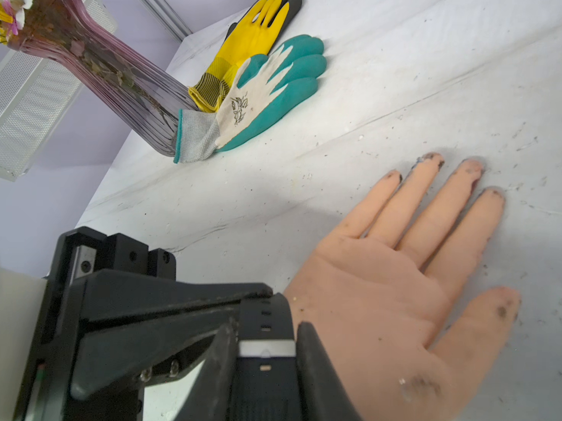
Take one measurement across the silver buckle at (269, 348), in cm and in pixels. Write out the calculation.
Real size ≈ 1.8 cm
Edge pixels: (238, 349), (295, 348)
Size in pixels = sqrt((295 - 238)^2 + (349 - 348)^2) = 57 px
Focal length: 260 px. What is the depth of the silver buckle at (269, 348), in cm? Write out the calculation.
Depth = focal length * real size / size in pixels = 260 * 1.8 / 57 = 8.2 cm
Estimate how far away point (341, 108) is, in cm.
25.1
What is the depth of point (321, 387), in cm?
6.4
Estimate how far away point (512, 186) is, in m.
0.150
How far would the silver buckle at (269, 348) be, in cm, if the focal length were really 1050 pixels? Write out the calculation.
Depth = focal length * real size / size in pixels = 1050 * 1.8 / 57 = 33.2 cm
